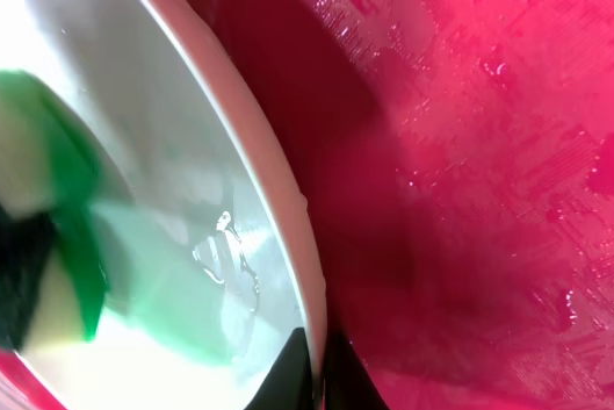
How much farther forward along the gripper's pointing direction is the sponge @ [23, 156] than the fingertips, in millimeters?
29
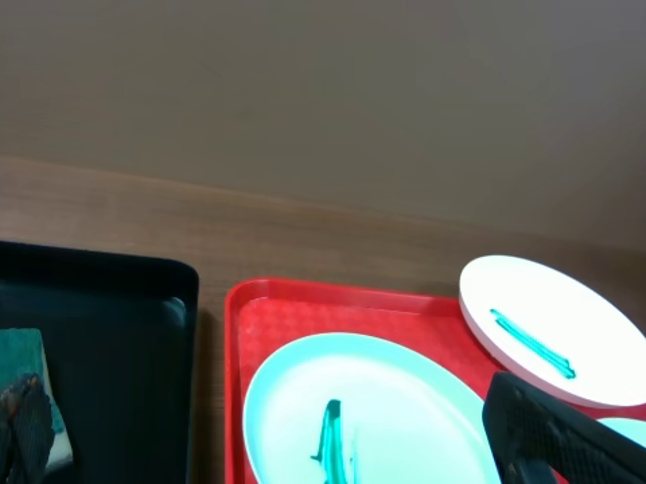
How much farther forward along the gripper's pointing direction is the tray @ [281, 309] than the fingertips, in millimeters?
262
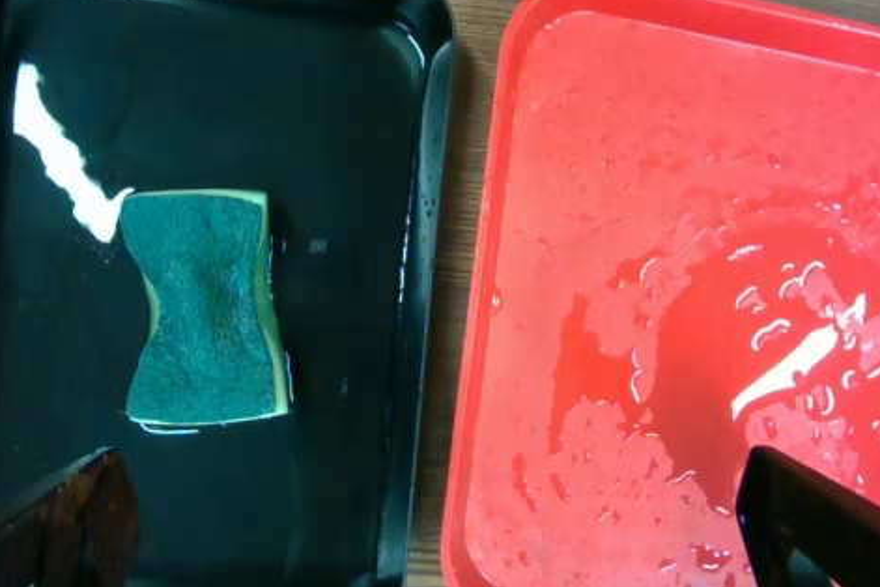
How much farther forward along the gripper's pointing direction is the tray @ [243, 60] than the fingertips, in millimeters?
195
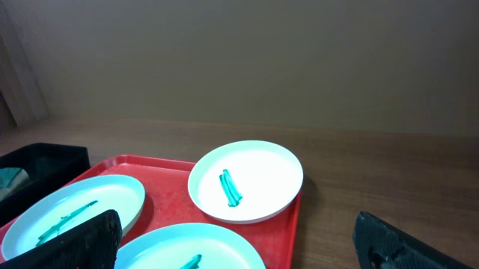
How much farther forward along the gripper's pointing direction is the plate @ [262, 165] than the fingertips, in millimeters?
296
